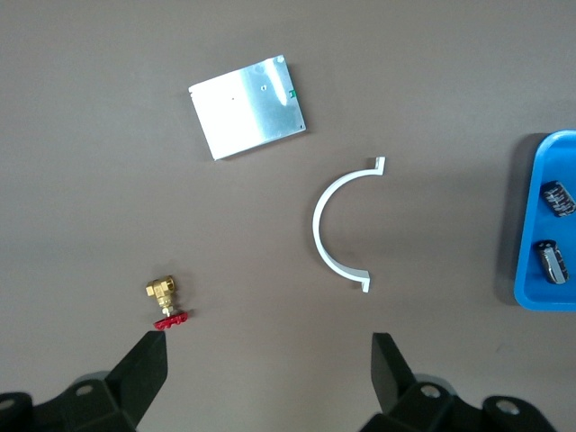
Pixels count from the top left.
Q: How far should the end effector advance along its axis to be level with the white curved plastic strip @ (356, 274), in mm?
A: 352 mm.
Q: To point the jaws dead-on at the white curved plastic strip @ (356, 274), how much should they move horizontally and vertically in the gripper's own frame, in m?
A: Right: 0.108 m and down: 0.051 m.
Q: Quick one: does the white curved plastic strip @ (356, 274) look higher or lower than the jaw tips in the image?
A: Higher.
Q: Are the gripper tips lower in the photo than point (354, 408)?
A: No.
